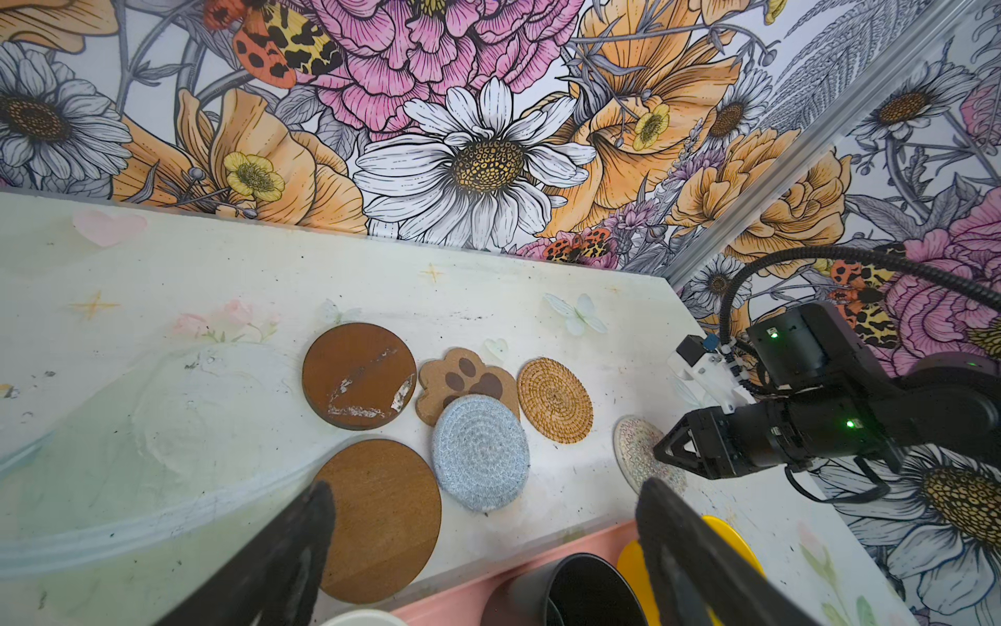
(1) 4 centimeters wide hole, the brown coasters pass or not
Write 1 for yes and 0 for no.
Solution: 0
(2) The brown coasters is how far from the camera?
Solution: around 35.0 centimeters
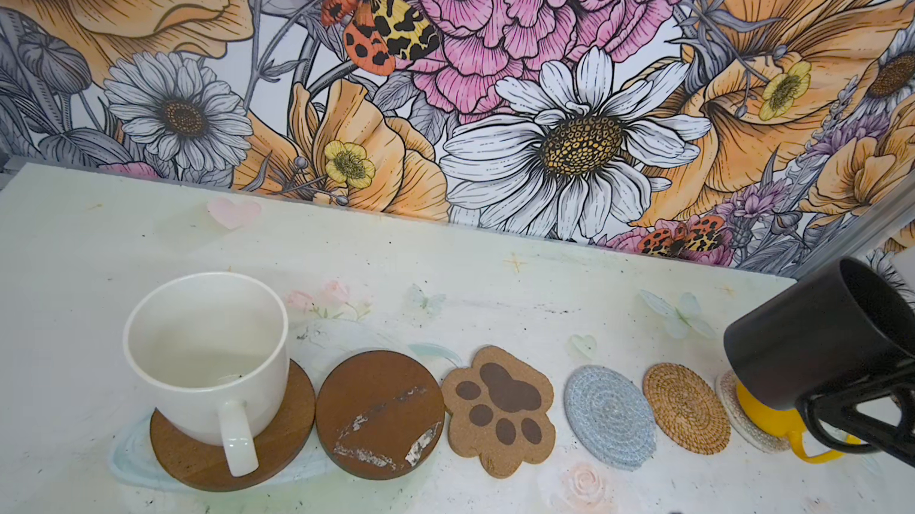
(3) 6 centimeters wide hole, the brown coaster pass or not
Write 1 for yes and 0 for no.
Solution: 0
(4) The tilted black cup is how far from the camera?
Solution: around 28.9 centimeters
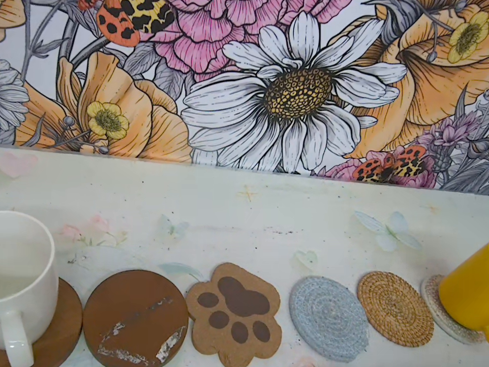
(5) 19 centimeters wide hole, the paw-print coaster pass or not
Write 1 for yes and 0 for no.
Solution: 1
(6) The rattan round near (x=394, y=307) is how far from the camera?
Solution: around 46.9 centimeters
